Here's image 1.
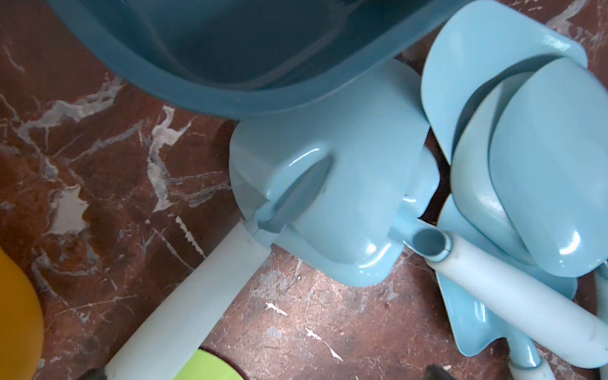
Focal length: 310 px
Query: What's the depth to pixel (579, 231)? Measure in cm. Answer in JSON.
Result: {"estimate_cm": 16.3}
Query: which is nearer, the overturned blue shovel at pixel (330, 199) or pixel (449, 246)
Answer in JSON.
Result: {"estimate": "overturned blue shovel at pixel (330, 199)"}
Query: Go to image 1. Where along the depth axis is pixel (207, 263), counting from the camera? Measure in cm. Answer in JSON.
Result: {"estimate_cm": 12.3}
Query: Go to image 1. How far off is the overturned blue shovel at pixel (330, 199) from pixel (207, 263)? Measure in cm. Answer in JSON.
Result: {"estimate_cm": 5.6}
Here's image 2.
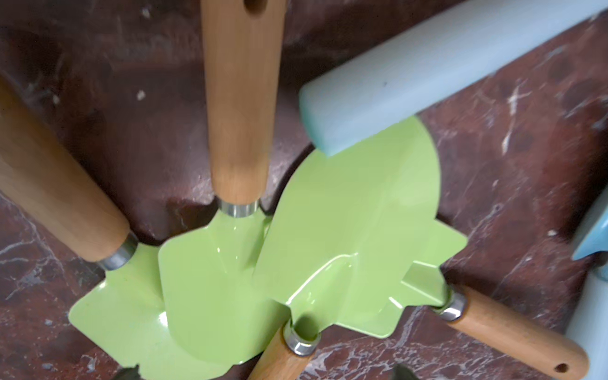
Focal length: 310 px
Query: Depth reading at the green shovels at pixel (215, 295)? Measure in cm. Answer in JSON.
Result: {"estimate_cm": 15.3}
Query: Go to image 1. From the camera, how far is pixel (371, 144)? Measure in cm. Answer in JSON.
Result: {"estimate_cm": 13.0}
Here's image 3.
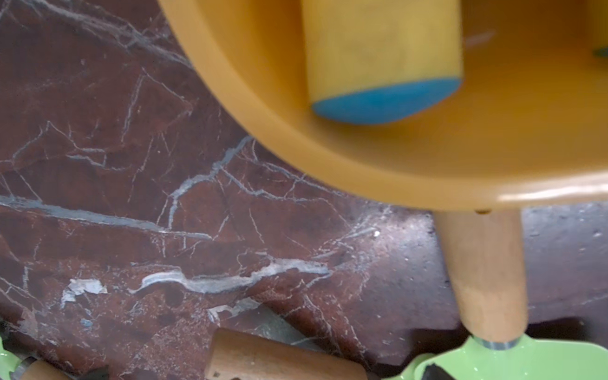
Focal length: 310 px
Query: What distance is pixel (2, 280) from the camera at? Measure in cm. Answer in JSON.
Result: {"estimate_cm": 20.3}
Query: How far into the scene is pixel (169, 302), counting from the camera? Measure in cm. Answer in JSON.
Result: {"estimate_cm": 17.8}
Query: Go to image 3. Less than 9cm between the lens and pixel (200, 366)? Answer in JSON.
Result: {"estimate": false}
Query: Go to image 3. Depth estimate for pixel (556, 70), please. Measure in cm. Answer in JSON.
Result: {"estimate_cm": 8.0}
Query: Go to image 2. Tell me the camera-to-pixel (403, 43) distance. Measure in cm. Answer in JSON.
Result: {"estimate_cm": 10.6}
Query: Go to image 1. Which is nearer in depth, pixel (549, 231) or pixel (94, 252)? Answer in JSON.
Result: {"estimate": "pixel (94, 252)"}
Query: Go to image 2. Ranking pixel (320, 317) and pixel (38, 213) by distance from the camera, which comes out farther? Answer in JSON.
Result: {"estimate": "pixel (320, 317)"}
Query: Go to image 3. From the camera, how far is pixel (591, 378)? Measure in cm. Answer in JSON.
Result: {"estimate_cm": 14.1}
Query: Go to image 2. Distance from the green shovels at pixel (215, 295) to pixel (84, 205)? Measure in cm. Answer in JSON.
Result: {"estimate_cm": 7.5}
